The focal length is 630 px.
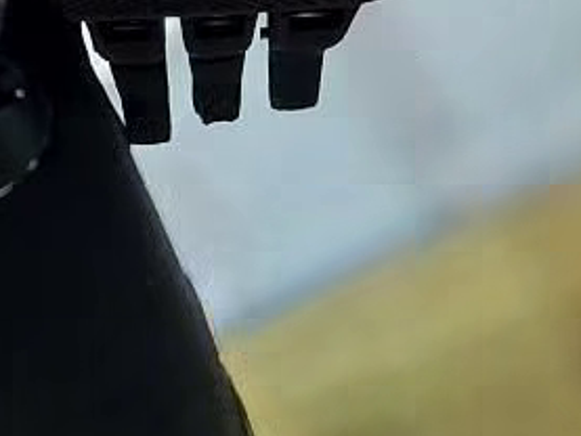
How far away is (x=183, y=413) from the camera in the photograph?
0.08 metres

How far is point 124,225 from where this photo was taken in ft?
0.20

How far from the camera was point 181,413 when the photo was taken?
76 mm

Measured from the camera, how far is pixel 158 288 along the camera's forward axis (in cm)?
6.8

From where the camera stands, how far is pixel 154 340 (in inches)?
2.72

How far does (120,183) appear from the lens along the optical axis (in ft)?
0.20

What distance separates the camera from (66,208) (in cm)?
5.7

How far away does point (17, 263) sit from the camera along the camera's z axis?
2.20 inches

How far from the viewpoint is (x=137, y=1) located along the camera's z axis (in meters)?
0.06
